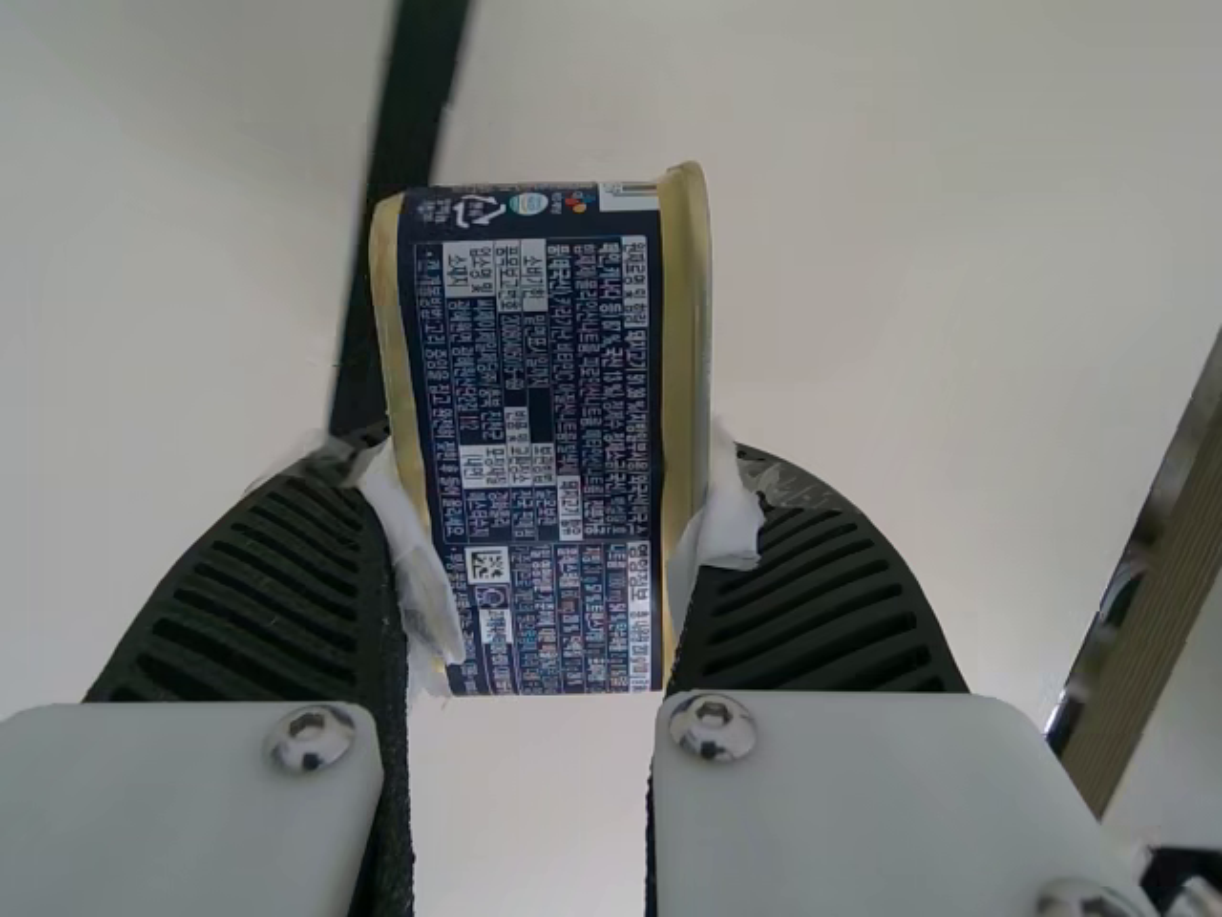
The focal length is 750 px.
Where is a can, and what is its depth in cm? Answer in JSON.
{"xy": [545, 383], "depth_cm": 10.2}
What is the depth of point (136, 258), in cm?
20.2
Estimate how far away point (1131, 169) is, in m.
0.269
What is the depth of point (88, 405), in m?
0.209
